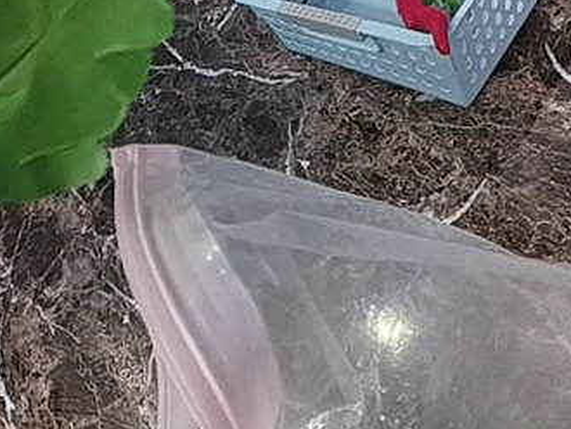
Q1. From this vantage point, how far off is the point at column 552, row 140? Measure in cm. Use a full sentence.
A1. The point at column 552, row 140 lies at roughly 36 centimeters from the camera.

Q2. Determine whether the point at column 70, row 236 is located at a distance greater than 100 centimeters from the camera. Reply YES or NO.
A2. NO

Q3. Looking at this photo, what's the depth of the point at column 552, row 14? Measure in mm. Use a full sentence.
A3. In this image, the depth of the point at column 552, row 14 is roughly 409 millimeters.

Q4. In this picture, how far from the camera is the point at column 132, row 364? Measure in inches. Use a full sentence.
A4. The point at column 132, row 364 sits 17 inches from the camera.

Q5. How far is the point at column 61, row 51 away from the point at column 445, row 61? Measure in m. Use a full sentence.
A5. distance from the point at column 61, row 51 to the point at column 445, row 61 is roughly 0.29 meters

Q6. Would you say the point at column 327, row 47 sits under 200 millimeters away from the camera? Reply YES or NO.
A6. NO

